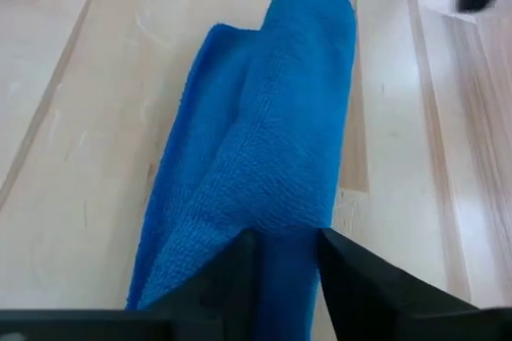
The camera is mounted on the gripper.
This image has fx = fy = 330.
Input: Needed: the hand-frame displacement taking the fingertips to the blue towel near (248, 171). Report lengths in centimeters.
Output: Left by 1.1 cm, then up by 2.5 cm, then forward by 0.1 cm.
